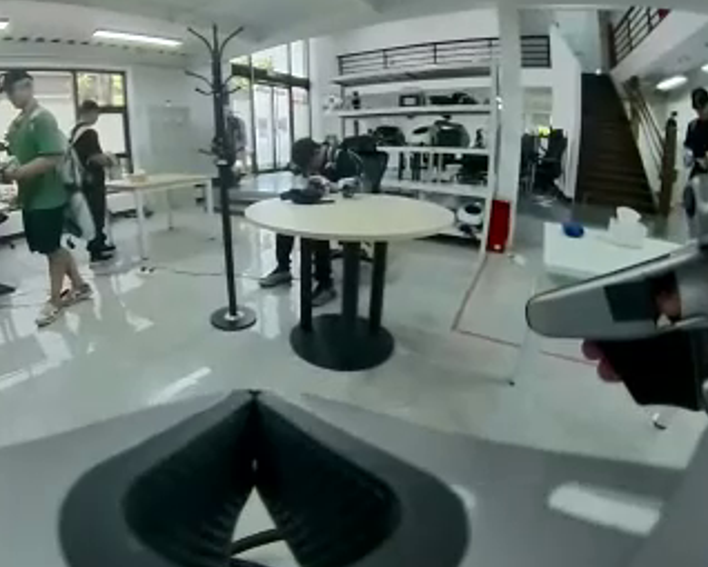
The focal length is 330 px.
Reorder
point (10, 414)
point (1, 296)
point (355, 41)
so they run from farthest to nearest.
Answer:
point (355, 41), point (1, 296), point (10, 414)

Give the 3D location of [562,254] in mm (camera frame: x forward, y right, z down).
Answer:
(980, 618, -72)

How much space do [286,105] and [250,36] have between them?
1709 millimetres

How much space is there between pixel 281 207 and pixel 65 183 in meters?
1.408

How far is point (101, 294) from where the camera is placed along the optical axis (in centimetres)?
198.5

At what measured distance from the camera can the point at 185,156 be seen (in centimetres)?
487.9

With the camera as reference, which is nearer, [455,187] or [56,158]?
[56,158]

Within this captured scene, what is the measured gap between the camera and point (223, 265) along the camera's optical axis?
8.917 ft

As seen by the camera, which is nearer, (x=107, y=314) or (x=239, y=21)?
(x=107, y=314)

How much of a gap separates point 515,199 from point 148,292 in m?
3.586

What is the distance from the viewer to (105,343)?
1503mm

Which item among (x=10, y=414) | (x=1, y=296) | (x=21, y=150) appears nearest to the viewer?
(x=10, y=414)

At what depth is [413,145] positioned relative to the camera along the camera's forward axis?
11.157ft

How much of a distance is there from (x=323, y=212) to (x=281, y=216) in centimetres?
21.1

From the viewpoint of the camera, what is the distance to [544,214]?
4412 mm

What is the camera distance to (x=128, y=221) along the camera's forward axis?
4.095m

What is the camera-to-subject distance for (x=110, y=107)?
12.497 feet

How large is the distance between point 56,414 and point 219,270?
176.6cm

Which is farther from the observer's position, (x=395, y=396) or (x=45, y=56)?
(x=45, y=56)

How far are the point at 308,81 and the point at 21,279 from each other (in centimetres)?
563.5

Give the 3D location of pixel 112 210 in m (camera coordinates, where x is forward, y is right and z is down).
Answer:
(4.201, -3.682, -1.098)

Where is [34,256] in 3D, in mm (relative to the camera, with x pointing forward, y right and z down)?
(2497, -3304, -197)

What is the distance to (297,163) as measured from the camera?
220.8 cm
